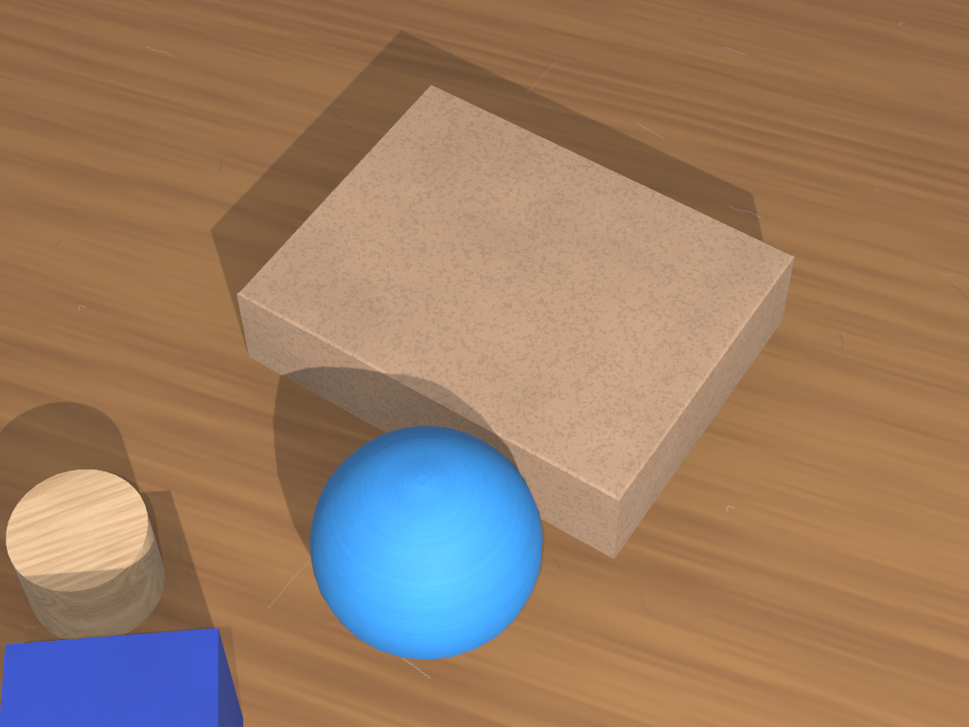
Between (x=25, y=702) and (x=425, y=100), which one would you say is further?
(x=425, y=100)

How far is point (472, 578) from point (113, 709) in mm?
101

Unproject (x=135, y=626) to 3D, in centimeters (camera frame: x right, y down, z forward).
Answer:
(-10.4, 7.8, 55.8)

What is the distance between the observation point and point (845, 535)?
57.4 cm

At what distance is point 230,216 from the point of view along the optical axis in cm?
65.2

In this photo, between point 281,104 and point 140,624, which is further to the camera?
point 281,104

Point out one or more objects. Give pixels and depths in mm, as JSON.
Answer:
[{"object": "cylinder", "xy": [86, 555], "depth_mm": 537}, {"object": "ball", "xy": [426, 542], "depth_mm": 502}]

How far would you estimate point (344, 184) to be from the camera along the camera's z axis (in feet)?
2.01

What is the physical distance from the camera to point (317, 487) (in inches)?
23.09

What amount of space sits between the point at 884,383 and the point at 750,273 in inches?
2.38

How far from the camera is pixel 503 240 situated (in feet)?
1.96

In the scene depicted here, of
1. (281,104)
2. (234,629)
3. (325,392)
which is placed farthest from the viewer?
(281,104)

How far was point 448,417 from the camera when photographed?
566 mm

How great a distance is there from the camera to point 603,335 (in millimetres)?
576

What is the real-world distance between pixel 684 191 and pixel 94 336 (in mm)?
210

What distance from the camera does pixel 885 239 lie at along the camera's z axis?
0.64 m

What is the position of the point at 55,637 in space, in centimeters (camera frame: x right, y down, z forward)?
(-12.8, 8.2, 55.7)

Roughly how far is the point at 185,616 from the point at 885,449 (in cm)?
22.4
